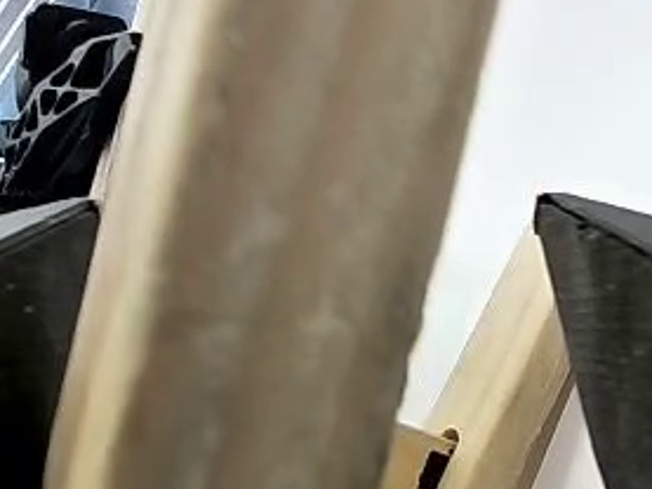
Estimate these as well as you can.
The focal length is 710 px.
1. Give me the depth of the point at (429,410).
31 centimeters
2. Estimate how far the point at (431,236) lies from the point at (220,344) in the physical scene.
2 centimeters
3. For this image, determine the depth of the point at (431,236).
7 centimeters
